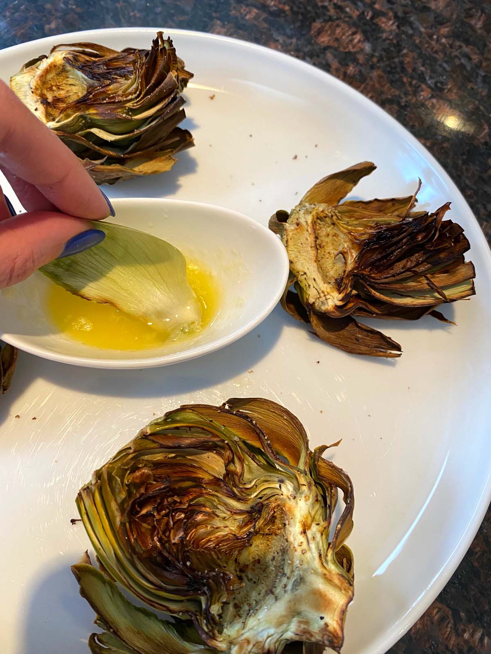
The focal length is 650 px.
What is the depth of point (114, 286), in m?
0.245
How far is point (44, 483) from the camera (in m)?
0.246
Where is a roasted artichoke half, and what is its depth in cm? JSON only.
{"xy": [368, 261], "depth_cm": 25.6}
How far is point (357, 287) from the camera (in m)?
0.262
